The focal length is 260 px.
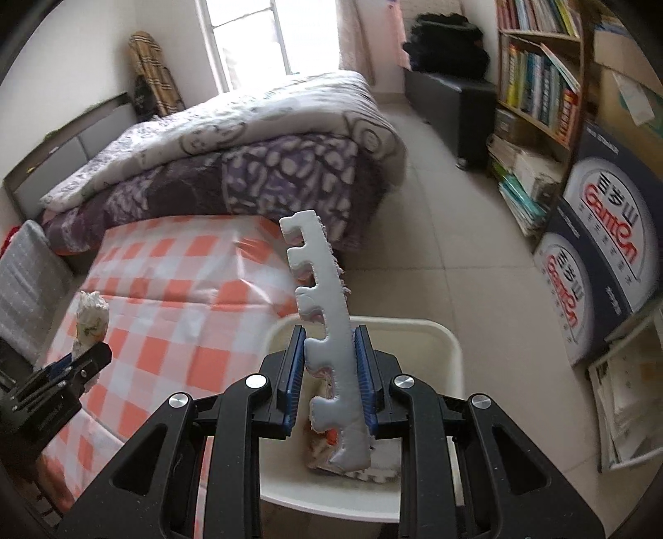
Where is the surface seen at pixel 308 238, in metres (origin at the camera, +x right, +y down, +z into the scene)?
(-0.014, -0.020, 0.153)

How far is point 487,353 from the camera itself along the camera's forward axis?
48.5 cm

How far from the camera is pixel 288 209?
1.599 ft

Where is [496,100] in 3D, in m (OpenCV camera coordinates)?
(0.649, -0.674, 0.678)

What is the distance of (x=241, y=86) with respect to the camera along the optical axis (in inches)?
79.58

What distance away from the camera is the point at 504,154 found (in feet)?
2.371

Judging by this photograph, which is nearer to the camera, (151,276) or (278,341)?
(278,341)

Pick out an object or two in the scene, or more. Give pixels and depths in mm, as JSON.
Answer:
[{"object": "white bin", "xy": [450, 353], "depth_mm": 257}, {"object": "foam strip", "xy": [321, 307], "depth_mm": 126}]

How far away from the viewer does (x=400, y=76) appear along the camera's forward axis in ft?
5.732

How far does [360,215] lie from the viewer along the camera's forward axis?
0.523 meters

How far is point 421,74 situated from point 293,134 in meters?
1.287

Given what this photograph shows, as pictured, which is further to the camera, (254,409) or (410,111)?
(410,111)

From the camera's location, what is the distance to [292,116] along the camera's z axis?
1.542 ft

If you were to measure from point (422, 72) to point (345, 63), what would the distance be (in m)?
0.864

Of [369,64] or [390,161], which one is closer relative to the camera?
[390,161]

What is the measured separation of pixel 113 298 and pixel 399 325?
1.777 ft

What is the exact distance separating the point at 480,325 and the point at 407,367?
0.331 metres

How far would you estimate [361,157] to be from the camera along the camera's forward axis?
0.488 meters
